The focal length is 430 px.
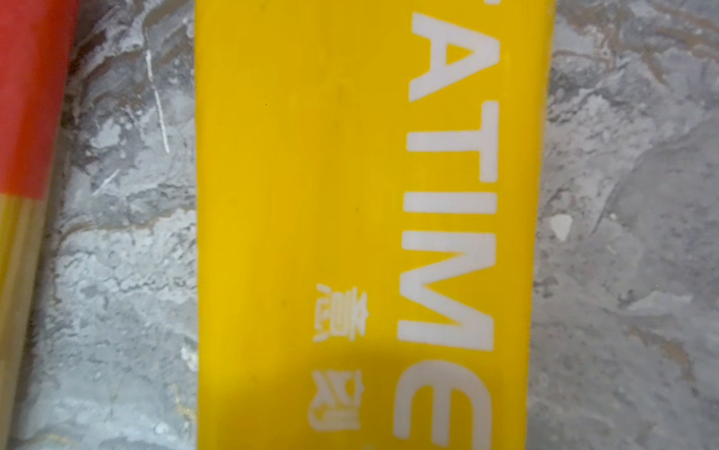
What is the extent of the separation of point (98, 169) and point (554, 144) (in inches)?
4.56

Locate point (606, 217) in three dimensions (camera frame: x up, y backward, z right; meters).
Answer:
(0.002, -0.104, 0.059)

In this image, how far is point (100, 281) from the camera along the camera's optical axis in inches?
4.25

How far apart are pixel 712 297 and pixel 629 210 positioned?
0.026 meters

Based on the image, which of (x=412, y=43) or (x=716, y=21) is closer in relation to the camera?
(x=412, y=43)

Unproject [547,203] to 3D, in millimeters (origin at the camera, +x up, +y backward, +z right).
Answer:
(5, -105, 45)

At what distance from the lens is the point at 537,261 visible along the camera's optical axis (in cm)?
10.4

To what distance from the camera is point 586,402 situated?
0.330 feet

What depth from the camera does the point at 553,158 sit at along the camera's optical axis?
0.106m

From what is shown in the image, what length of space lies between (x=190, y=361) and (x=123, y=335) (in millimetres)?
18

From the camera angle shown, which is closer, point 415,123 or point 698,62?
point 415,123

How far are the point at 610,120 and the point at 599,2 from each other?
0.028 meters

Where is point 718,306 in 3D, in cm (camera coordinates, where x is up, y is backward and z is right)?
(-1.7, -10.1, 8.3)

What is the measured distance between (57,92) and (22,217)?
0.030 metres

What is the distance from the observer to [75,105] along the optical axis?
11.2 cm

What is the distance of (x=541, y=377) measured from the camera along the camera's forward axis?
4.00 inches

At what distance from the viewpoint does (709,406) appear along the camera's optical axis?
0.326 ft

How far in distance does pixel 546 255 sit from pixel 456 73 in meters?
0.054

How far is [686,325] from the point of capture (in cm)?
10.1

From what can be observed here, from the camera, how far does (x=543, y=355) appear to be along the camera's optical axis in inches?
4.01

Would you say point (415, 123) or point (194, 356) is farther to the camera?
point (194, 356)
